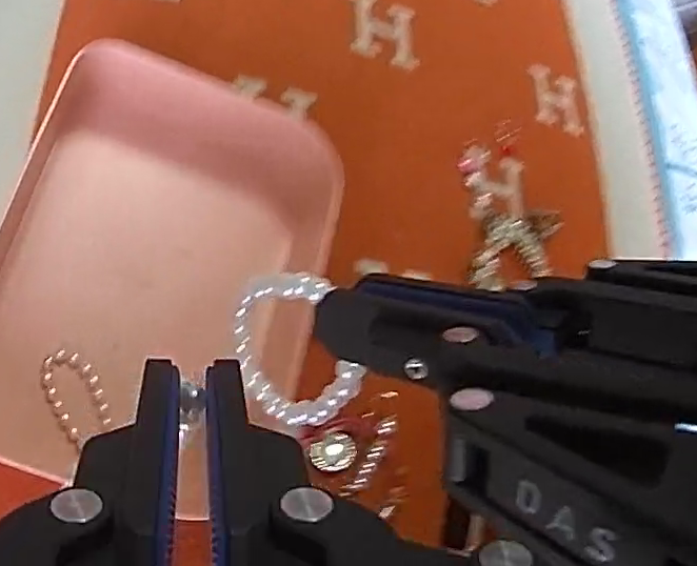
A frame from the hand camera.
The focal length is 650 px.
farthest of point x=283, y=55 and point x=661, y=184 = Point x=661, y=184
point x=392, y=105 camera depth = 389 mm
point x=363, y=456-point x=410, y=128 closer to camera = Point x=363, y=456
